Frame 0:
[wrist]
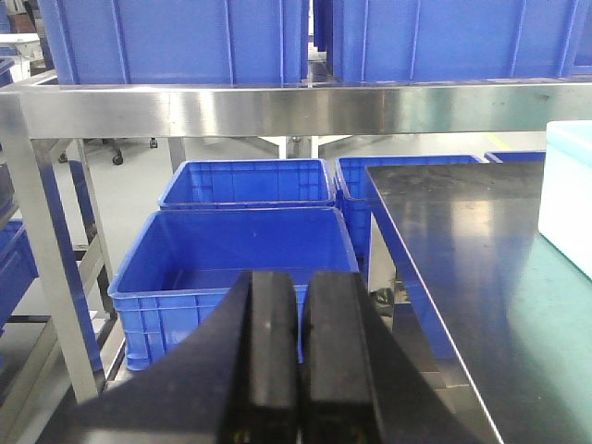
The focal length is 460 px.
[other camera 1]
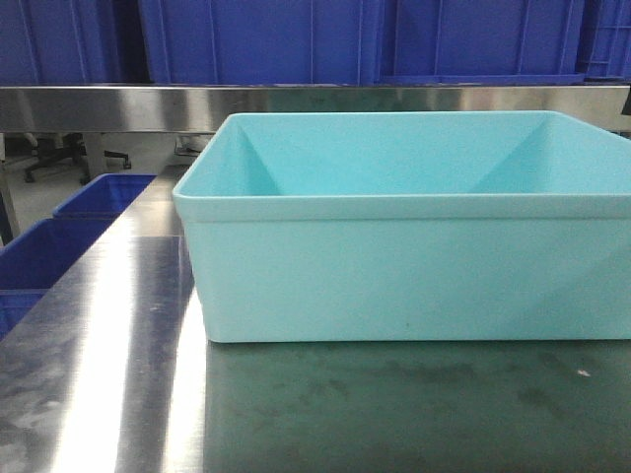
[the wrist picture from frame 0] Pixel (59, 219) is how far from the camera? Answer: 26.0 inches
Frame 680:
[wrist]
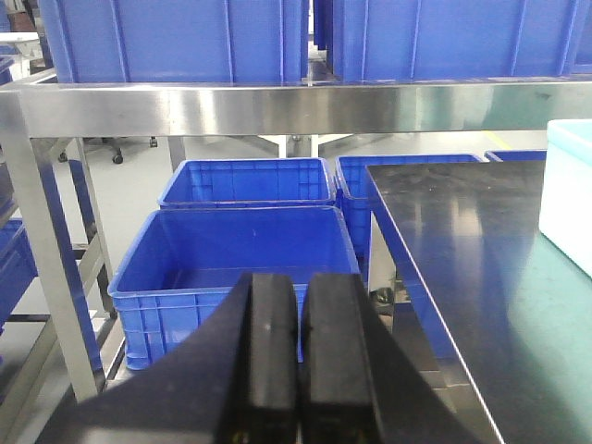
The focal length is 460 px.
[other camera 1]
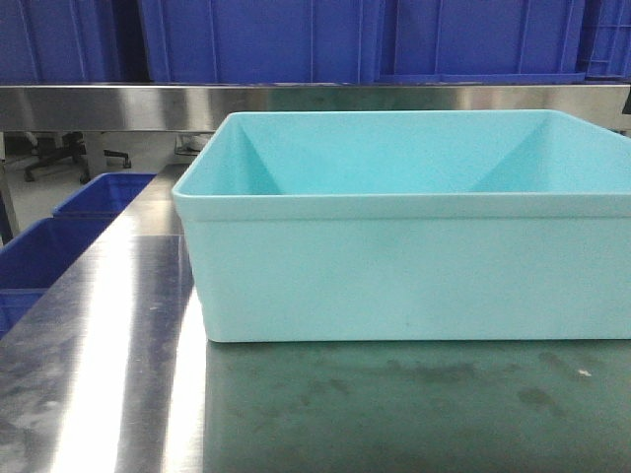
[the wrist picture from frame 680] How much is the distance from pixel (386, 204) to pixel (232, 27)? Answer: 11.4 inches
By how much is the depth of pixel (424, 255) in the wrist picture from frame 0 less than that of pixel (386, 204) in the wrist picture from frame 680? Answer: 3.6 inches
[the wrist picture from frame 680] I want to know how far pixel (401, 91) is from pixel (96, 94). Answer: 14.5 inches
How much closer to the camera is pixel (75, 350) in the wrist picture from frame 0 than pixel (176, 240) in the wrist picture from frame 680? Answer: 12.1 inches
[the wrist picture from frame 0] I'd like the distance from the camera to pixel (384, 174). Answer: 22.5 inches
